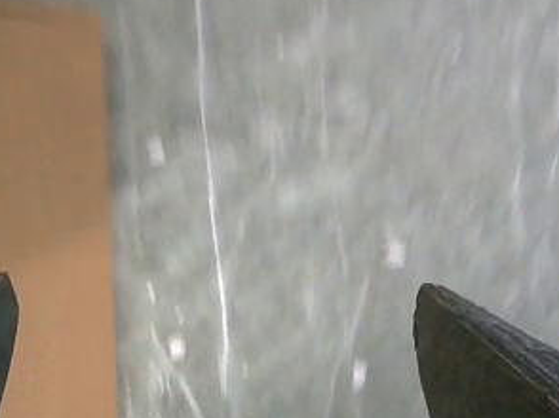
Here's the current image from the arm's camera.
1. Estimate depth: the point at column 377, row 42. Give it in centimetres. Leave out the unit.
44.9
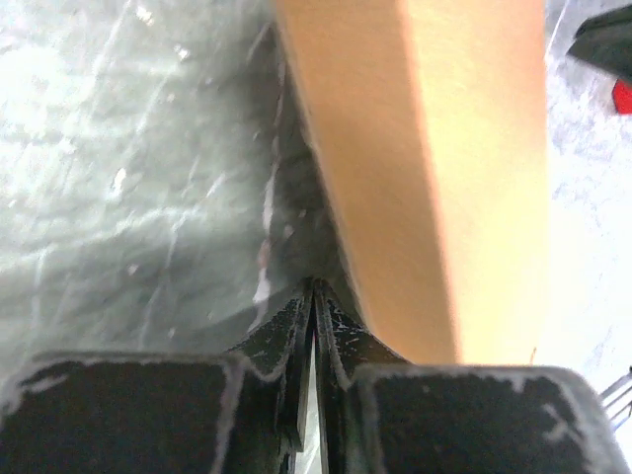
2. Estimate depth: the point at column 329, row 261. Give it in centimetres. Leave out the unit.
15.8
